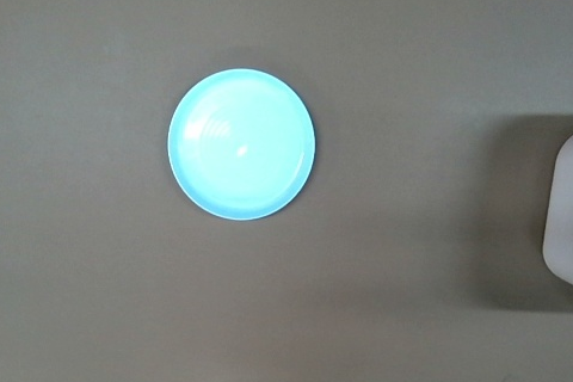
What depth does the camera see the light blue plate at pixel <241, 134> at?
0.587 metres
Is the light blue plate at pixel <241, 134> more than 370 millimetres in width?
no
